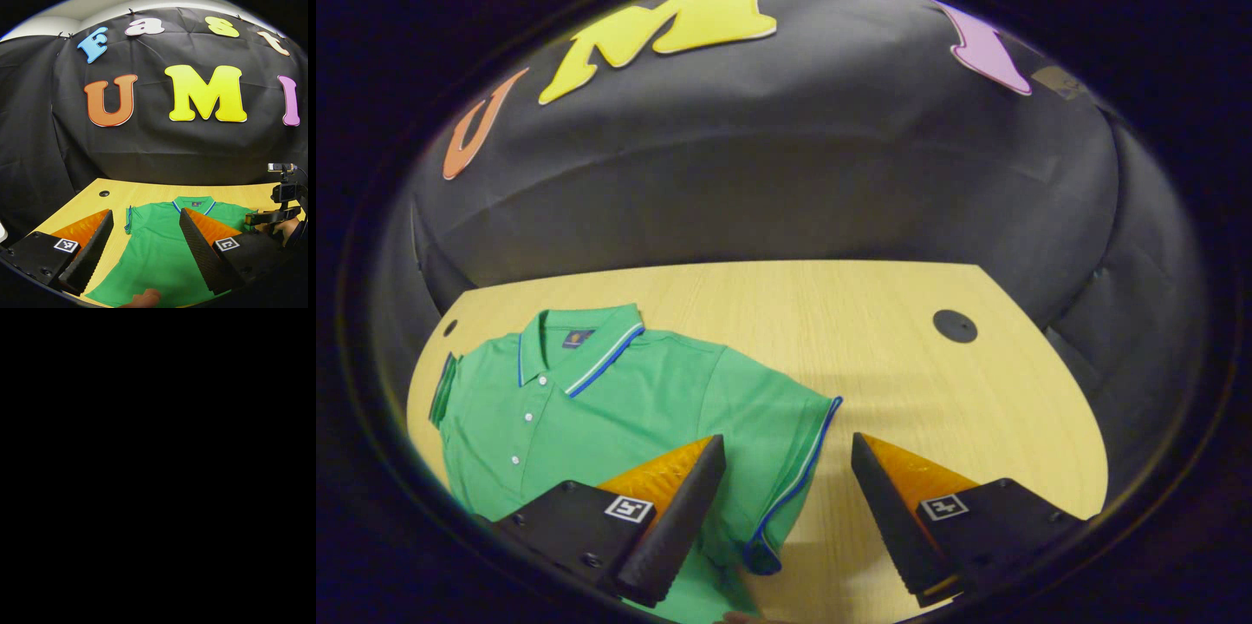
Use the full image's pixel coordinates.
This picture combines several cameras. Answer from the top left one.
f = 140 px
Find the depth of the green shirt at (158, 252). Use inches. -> 11.0 inches
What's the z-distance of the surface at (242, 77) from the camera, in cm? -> 41.9 centimetres
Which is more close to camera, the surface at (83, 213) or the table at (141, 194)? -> The surface at (83, 213)
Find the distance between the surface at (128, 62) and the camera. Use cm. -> 54.4 centimetres
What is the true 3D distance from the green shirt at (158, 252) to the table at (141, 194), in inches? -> 13.1 inches
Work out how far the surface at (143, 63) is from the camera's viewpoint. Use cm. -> 52.8 centimetres
